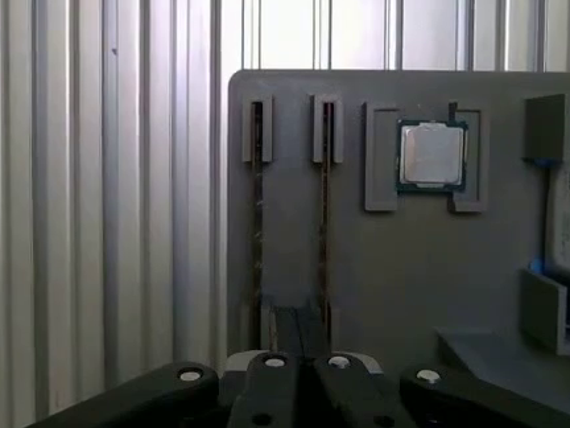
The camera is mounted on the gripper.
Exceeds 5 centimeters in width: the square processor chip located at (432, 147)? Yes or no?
No.
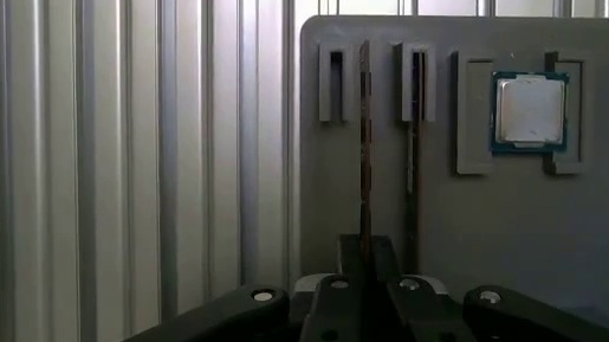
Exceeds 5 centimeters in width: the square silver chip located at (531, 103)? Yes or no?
No.
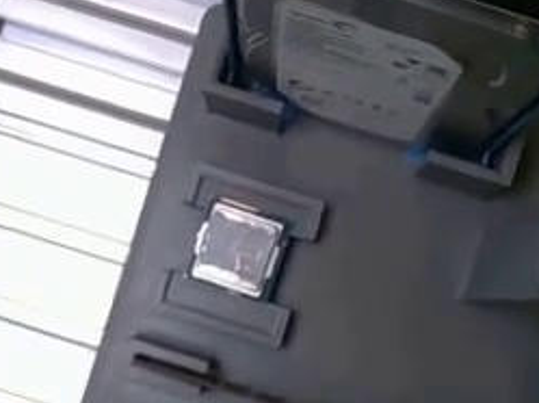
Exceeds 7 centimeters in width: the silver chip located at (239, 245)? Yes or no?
No.
